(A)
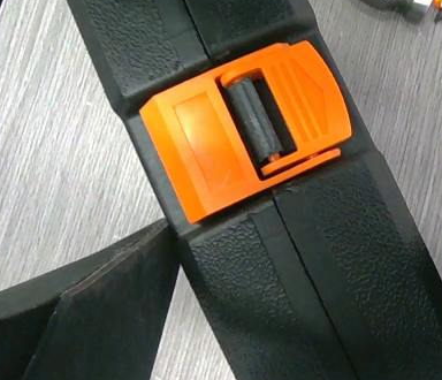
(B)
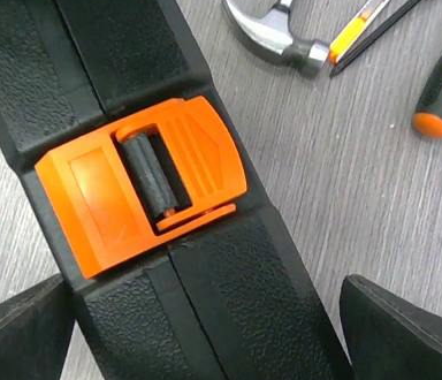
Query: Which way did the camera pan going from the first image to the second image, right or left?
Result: right
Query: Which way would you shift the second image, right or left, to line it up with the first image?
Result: right
